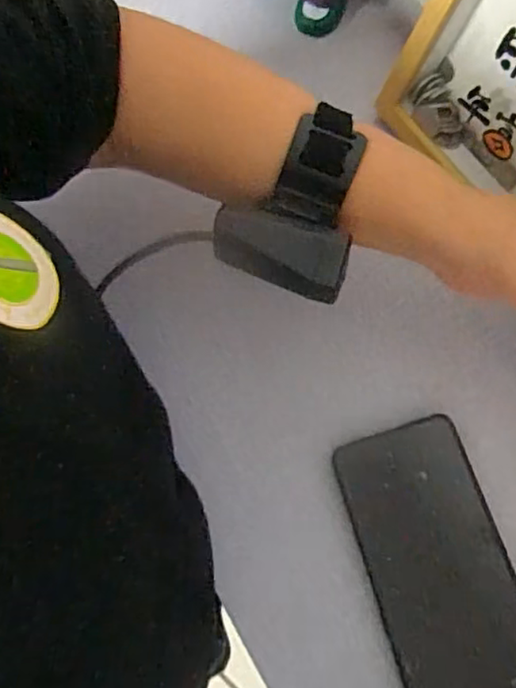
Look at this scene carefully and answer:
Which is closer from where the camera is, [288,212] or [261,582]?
[288,212]

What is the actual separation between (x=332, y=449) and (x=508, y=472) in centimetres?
10.6

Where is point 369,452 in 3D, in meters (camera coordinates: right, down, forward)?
(0.068, 0.062, 0.395)

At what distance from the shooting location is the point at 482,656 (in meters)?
0.367

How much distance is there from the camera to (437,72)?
406 millimetres

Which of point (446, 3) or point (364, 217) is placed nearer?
point (364, 217)

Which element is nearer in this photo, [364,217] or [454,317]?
[364,217]

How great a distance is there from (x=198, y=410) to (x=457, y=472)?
160mm

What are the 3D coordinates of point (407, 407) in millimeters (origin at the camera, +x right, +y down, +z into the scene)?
(94, 37, 406)

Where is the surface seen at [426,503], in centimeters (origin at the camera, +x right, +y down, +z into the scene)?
(9.8, 8.8, 38.2)

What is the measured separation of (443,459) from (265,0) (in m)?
0.385

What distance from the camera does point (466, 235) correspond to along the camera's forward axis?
301mm

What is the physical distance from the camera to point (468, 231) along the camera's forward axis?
300 mm

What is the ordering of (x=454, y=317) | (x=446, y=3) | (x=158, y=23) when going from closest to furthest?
(x=158, y=23)
(x=446, y=3)
(x=454, y=317)

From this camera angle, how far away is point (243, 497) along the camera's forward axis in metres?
0.401

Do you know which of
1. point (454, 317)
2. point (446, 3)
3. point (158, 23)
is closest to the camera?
point (158, 23)

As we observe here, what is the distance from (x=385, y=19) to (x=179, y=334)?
297 mm

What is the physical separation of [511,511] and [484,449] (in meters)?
0.036

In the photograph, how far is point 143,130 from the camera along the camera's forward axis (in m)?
0.328

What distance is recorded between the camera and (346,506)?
0.394 m

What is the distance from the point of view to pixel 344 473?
1.297 feet

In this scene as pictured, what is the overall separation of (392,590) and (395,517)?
0.124 ft

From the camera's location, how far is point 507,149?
1.224 feet
